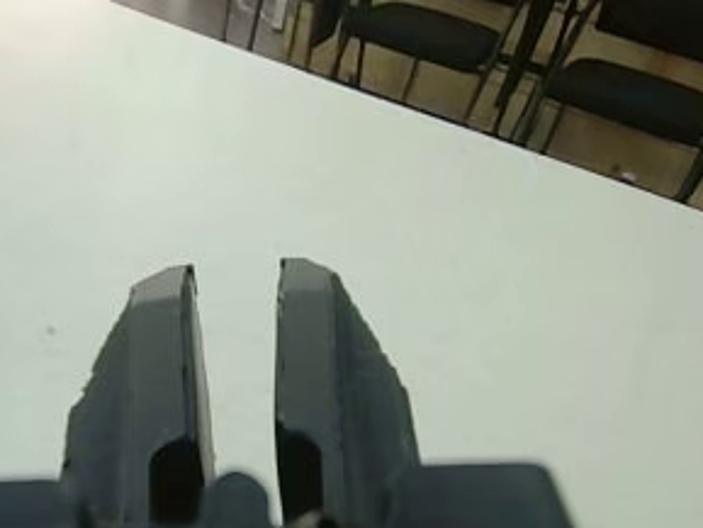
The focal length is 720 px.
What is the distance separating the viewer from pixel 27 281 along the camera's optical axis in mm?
308

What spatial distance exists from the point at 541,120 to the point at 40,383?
8.411 feet

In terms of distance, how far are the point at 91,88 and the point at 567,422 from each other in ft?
1.303

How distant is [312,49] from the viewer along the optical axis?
2.577 metres

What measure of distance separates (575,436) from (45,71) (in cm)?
44.0

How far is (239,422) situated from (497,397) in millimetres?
119

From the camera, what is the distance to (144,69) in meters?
0.574

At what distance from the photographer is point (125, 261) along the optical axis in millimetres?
342

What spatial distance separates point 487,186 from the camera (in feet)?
1.724

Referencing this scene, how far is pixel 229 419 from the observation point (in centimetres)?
26.8

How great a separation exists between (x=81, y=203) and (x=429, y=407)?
8.40 inches

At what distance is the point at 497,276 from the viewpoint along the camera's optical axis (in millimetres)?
419

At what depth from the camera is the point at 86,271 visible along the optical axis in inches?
12.83

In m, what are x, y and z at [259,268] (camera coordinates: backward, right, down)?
(-0.365, -0.047, 0.002)

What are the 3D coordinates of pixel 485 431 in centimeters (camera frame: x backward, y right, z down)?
(-30.1, 5.4, 6.9)

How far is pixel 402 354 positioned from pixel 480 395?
0.038 metres

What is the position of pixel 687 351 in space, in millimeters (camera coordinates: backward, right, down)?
(-399, 172, 46)

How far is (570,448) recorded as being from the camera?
1.009ft
